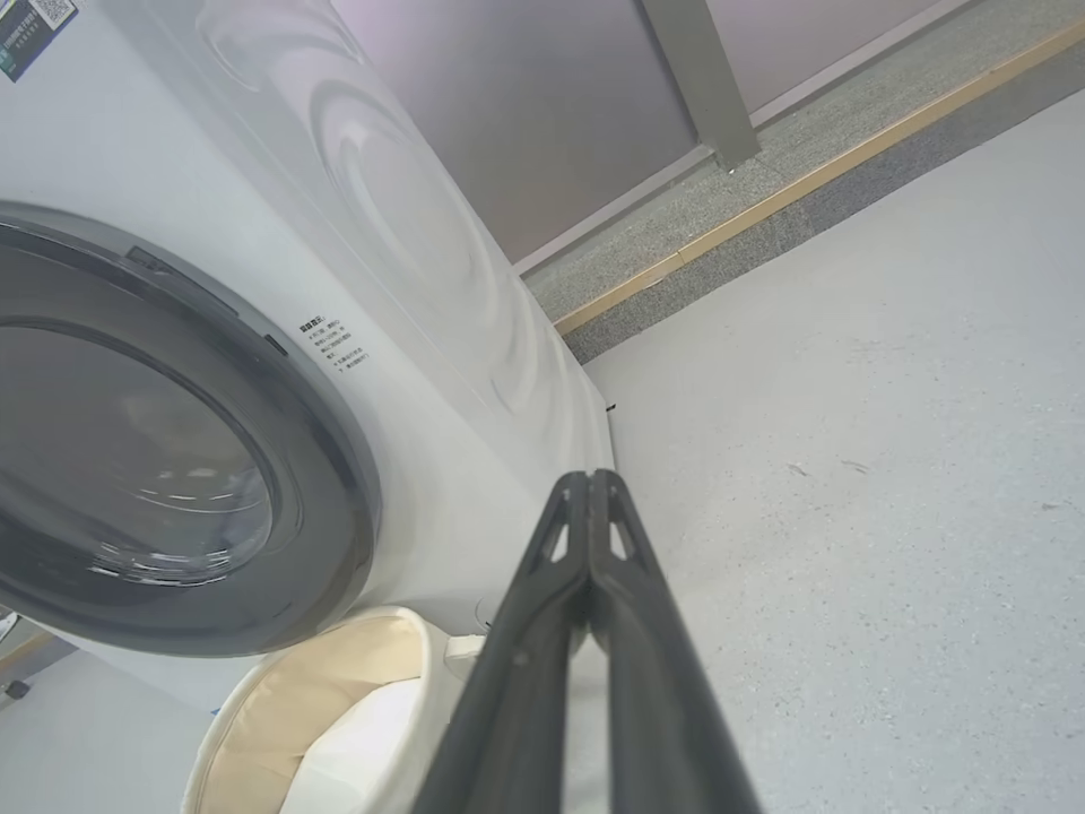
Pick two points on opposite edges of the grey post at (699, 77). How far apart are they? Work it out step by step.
True size ≈ 11.1 cm
Opposite edges: (677, 88), (729, 65)
Size in the image = √((729 − 677)² + (88 − 65)²) = 57 px
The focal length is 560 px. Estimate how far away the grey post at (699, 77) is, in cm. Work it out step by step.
Depth = focal length × true size ÷ size in the image = 560 × 11.1 ÷ 57 = 109.1 cm
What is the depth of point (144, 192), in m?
0.36
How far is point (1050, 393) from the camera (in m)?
0.58
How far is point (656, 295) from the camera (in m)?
1.10
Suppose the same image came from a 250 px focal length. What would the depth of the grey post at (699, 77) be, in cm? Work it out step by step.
Depth = focal length × true size ÷ size in the image = 250 × 11.1 ÷ 57 = 48.7 cm
